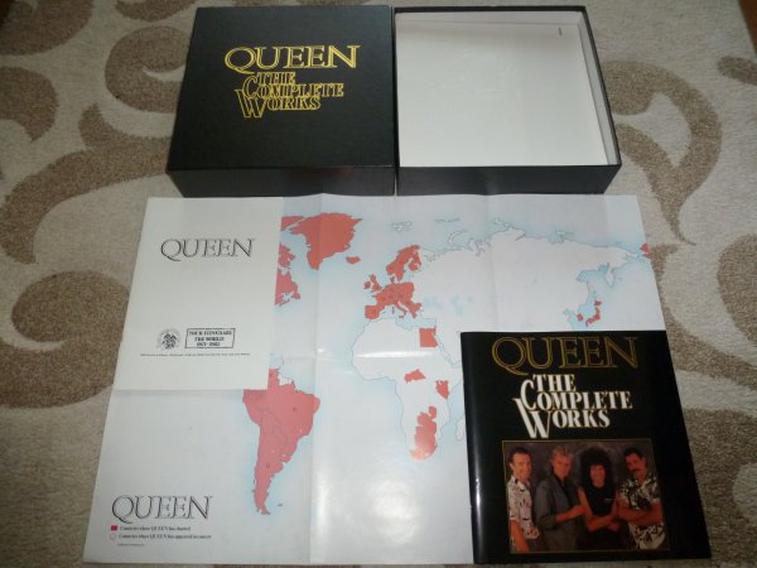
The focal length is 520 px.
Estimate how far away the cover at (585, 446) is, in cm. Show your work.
Opposite edges: (466, 446), (690, 446)
True size ≈ 28.6 cm
Size in pixels = 690 - 466 = 224 px
Distance = focal length * true size / size in pixels = 520 * 28.6 / 224 = 66.4 cm
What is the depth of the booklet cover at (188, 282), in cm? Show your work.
Opposite edges: (198, 198), (198, 390)
True size ≈ 27.6 cm
Size in pixels = 390 - 198 = 192 px
Distance = focal length * true size / size in pixels = 520 * 27.6 / 192 = 74.8 cm
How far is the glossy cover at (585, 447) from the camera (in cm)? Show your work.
Opposite edges: (467, 449), (690, 449)
True size ≈ 28.5 cm
Size in pixels = 690 - 467 = 223 px
Distance = focal length * true size / size in pixels = 520 * 28.5 / 223 = 66.5 cm
